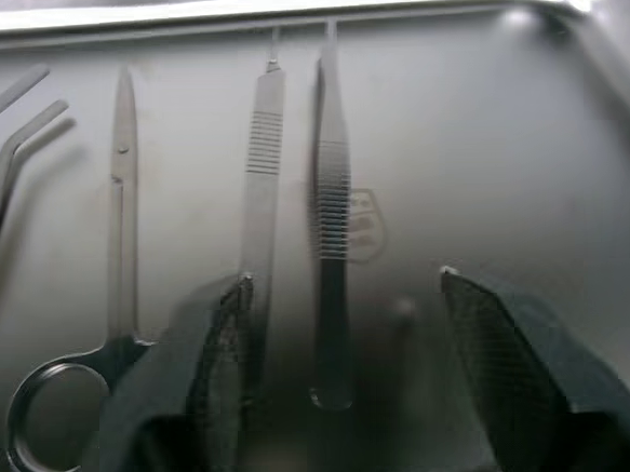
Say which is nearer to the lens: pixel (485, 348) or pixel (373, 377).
Pixel (485, 348) and pixel (373, 377) differ in depth, and the closer of them is pixel (485, 348).

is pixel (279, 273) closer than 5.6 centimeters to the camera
no

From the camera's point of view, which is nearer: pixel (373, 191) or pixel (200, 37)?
In the depth comparison of pixel (373, 191) and pixel (200, 37), the closer one is pixel (373, 191).

